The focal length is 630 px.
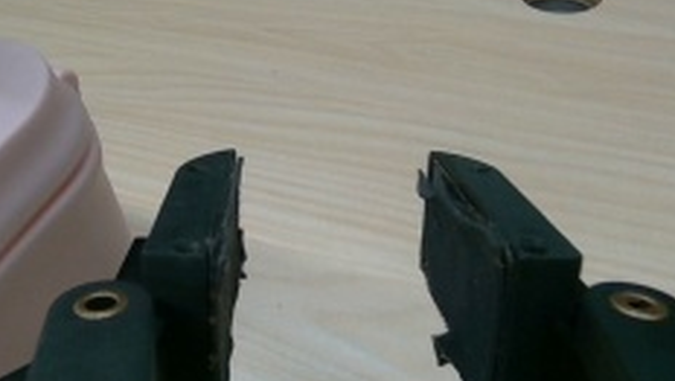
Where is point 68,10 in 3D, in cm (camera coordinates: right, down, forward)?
(-20.1, -13.5, 44.9)

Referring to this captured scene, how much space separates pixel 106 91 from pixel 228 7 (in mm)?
111

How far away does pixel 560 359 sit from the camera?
78 mm

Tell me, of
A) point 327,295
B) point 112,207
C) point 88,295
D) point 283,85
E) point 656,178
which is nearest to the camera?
point 88,295

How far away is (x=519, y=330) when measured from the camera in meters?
0.078

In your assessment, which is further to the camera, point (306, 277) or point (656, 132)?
point (656, 132)

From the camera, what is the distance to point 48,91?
4.96 inches

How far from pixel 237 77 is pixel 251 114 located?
3.9 cm

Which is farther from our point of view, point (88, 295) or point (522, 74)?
point (522, 74)

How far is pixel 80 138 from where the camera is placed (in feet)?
0.438

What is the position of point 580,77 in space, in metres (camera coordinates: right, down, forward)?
(0.129, -0.062, 0.350)

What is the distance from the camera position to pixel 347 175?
12.21 inches

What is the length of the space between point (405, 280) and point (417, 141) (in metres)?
0.086

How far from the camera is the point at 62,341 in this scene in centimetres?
6.1

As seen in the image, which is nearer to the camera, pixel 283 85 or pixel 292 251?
pixel 292 251

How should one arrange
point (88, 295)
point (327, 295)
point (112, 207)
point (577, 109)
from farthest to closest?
point (577, 109), point (327, 295), point (112, 207), point (88, 295)

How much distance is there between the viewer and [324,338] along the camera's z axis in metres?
0.250

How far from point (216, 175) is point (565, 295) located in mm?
49

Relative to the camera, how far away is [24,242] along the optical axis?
0.123 metres

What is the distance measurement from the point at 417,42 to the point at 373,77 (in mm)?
43

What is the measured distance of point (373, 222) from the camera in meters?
0.289

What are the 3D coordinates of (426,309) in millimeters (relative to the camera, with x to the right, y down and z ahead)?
(34, 47, 257)

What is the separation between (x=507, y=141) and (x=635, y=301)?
10.02 inches
